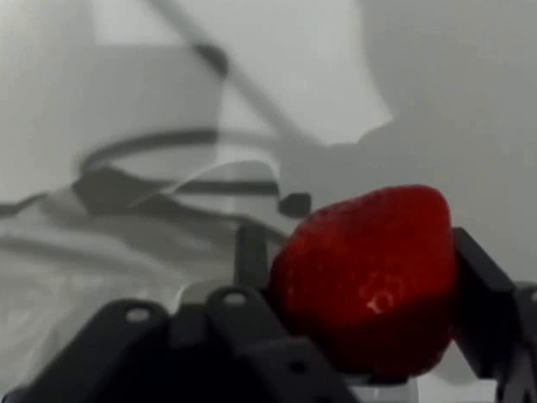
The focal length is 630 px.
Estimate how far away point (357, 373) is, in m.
0.134
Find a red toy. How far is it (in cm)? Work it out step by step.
Pixel: (373, 288)
Endpoints: (355, 197), (367, 379)
Span in pixels = √((367 − 355)² + (379 − 197)²) = 182 px
Physical span ≈ 3.9 cm
Distance = focal length × physical span ÷ span in pixels = 630 × 3.9 ÷ 182 = 13.5 cm
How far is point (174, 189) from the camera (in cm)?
24.3
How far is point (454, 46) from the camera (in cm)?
23.1
